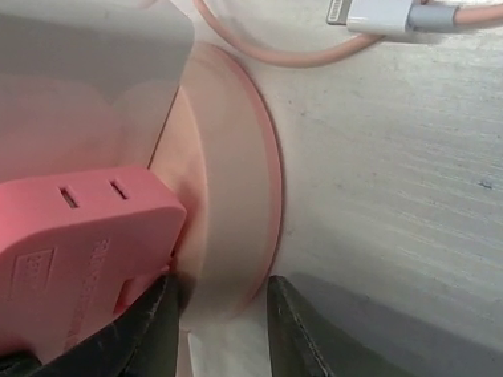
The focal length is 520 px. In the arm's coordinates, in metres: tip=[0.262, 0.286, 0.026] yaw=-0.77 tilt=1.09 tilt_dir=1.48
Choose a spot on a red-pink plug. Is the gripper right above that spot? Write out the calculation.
Red-pink plug: pixel (49, 254)
Spot straight below the gripper: (224, 288)
Error right in the picture ≈ 0.003 m
Error up in the picture ≈ 0.016 m
Picture right, in the arm's axes = (cos(yaw), sin(yaw)) = (cos(-0.77), sin(-0.77)) = (0.718, -0.696)
Picture up, in the arm's axes = (-sin(yaw), cos(yaw)) = (0.696, 0.718)
Move = error right × picture right + error up × picture up = 0.003 × (0.718, -0.696) + 0.016 × (0.696, 0.718) = (0.013, 0.009) m
New position = tip + move = (0.262, 0.286) + (0.013, 0.009) = (0.275, 0.295) m
Length of the move = √(0.013² + 0.009²) = 0.016 m
Lined up (within 0.02 m)? 0.016 < 0.02, so yes
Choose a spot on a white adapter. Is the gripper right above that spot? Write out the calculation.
White adapter: pixel (52, 64)
Spot straight below the gripper: (224, 288)
Error right in the picture ≈ -0.001 m
Error up in the picture ≈ 0.057 m
Picture right, in the arm's axes = (cos(yaw), sin(yaw)) = (cos(-0.77), sin(-0.77)) = (0.718, -0.696)
Picture up, in the arm's axes = (-sin(yaw), cos(yaw)) = (0.696, 0.718)
Move = error right × picture right + error up × picture up = -0.001 × (0.718, -0.696) + 0.057 × (0.696, 0.718) = (0.039, 0.042) m
New position = tip + move = (0.262, 0.286) + (0.039, 0.042) = (0.301, 0.328) m
Length of the move = √(0.039² + 0.042²) = 0.057 m
Lined up (within 0.02 m)? 0.057 ≥ 0.02, so no
